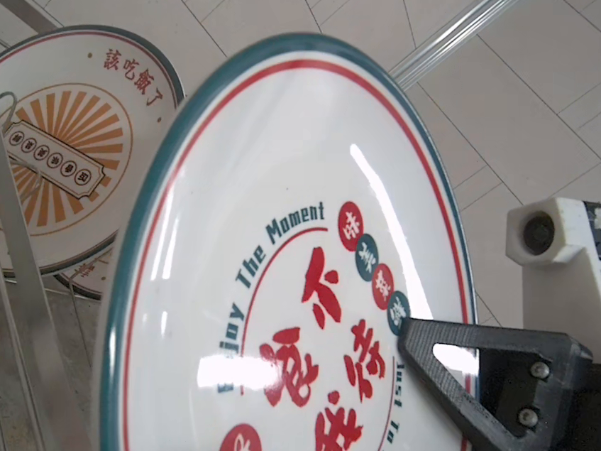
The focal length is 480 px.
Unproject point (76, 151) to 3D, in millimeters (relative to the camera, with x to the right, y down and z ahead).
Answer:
(-148, -44, 295)

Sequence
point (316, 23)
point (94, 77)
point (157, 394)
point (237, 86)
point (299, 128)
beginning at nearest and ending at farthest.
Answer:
point (157, 394), point (237, 86), point (299, 128), point (94, 77), point (316, 23)

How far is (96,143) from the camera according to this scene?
0.298 m

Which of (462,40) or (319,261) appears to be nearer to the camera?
(319,261)

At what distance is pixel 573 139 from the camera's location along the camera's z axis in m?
0.832

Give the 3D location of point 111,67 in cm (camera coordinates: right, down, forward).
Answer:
(-13.5, -10.2, 32.2)

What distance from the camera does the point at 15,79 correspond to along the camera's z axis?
319mm

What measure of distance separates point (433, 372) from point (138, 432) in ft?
0.510

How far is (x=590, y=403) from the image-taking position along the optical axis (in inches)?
8.75

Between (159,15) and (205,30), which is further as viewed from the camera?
(205,30)

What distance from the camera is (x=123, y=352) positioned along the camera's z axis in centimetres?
9.0

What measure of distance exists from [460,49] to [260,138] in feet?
2.930

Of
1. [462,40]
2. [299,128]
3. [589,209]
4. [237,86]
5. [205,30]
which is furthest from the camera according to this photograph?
[462,40]

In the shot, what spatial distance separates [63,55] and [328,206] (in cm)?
25.6

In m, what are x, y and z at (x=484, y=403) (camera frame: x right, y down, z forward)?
(0.087, 0.082, 0.243)

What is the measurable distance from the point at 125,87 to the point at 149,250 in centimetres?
25.4

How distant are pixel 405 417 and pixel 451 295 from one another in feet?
0.212

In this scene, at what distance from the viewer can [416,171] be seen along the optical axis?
0.221 m

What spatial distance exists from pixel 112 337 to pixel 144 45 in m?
0.274

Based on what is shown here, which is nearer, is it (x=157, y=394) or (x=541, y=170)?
(x=157, y=394)

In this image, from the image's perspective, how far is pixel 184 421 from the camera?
0.106 metres

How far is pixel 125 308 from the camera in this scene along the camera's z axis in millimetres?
90

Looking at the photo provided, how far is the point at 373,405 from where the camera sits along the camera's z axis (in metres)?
0.191
